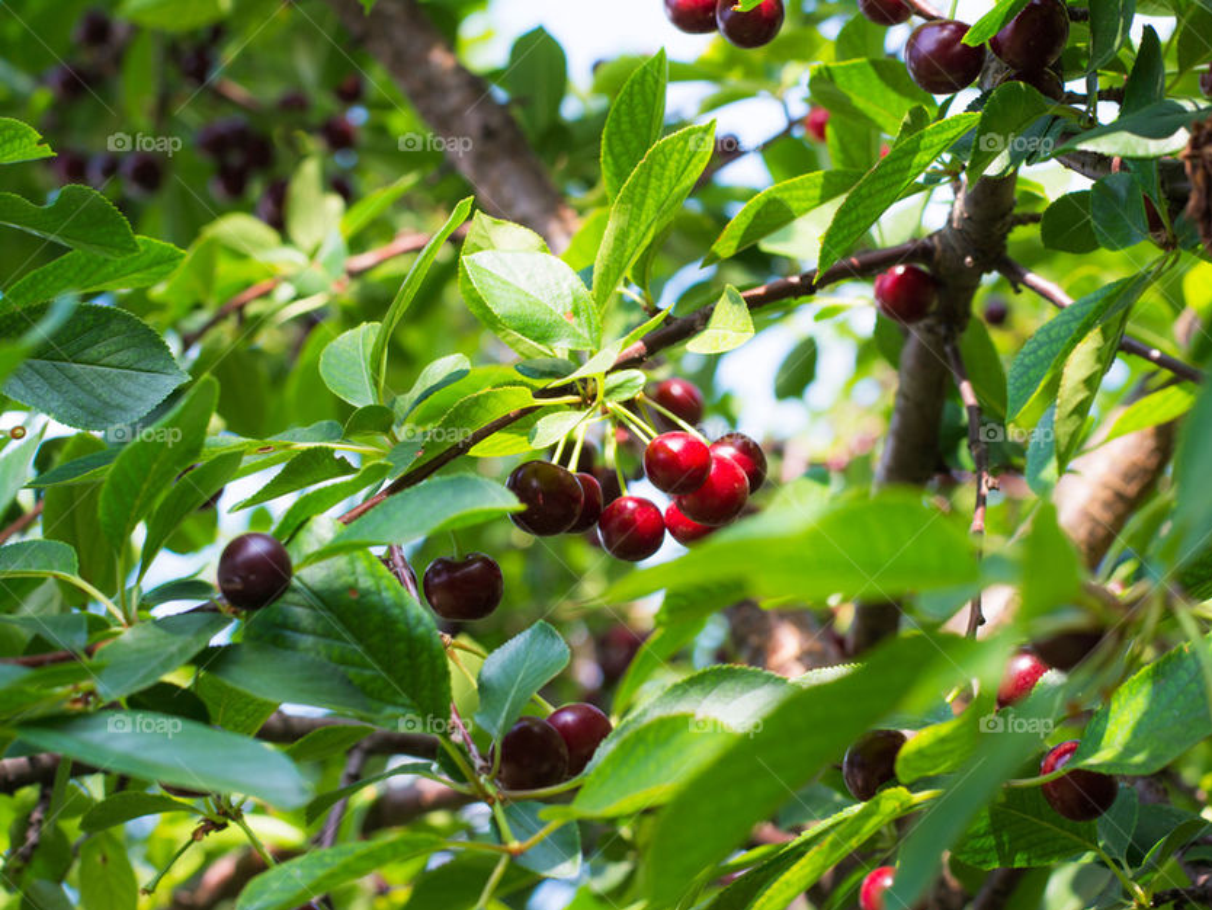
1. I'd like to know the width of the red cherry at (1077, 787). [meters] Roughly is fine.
0.02m
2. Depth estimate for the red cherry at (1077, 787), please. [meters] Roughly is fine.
0.42m
